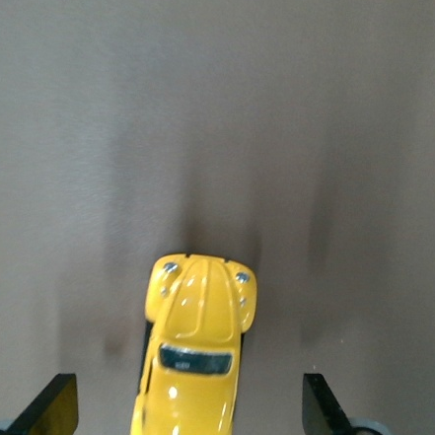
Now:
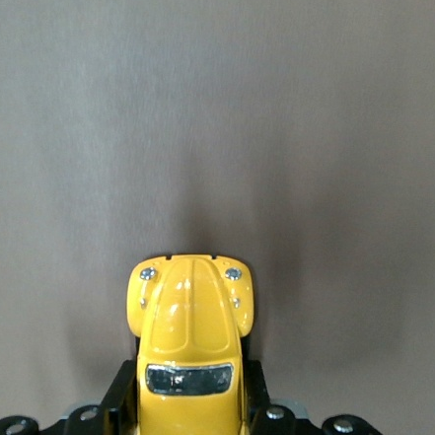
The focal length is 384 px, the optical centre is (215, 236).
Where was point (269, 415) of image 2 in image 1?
on the gripper
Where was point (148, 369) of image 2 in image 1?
moved
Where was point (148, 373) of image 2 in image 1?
moved
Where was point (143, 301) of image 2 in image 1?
moved
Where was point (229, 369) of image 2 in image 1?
moved
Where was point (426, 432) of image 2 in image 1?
out of view
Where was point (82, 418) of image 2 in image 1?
on the gripper
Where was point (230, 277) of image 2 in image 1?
moved
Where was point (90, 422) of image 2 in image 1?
on the gripper
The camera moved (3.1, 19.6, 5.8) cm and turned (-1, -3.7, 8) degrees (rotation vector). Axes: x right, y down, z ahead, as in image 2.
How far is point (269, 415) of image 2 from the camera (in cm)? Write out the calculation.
Same point in image 1: it moves with the camera, so can't triangulate
Estimated depth: about 11.4 cm
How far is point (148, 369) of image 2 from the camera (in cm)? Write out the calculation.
Same point in image 1: it moved, so can't triangulate
Estimated depth: about 12.8 cm
